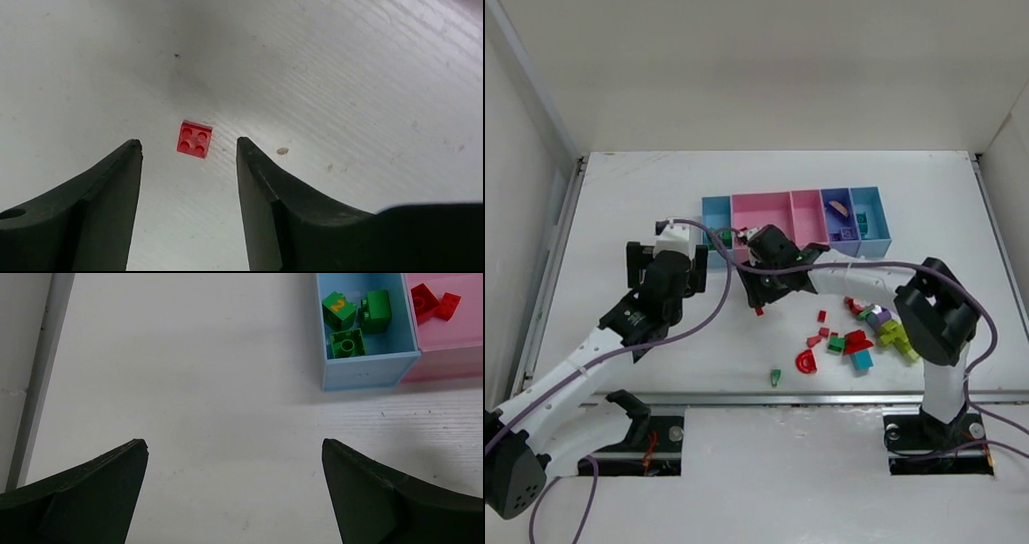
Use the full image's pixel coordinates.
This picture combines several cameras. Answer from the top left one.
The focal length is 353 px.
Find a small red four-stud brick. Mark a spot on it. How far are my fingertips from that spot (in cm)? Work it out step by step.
Where the fingertips would meet: at (189, 145), depth ≈ 14.9 cm
Small red four-stud brick: at (195, 139), depth ≈ 18.4 cm
Forward = object depth − fingertip depth = 18.4 − 14.9 = 3.5 cm
Right of the fingertips ≈ 0.2 cm
Down from the fingertips ≈ 0.1 cm
Distance = √(forward² + right² + down²) = √(3.5² + 0.2² + 0.1²) = 3.5 cm
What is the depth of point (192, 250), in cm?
20.9
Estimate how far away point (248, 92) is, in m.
0.17
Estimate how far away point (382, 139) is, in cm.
16.3
